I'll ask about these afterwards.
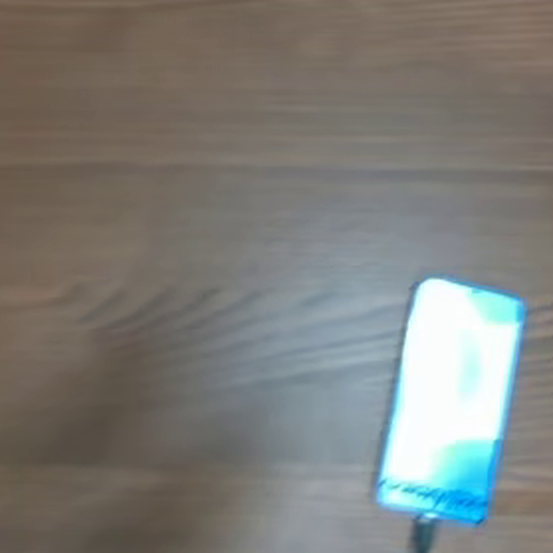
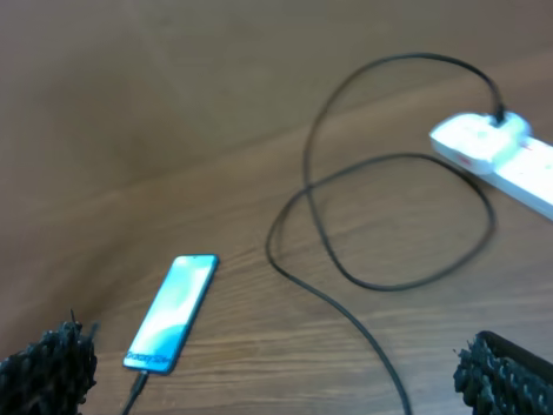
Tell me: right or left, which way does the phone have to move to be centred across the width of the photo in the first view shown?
Left
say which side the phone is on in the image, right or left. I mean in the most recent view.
Left
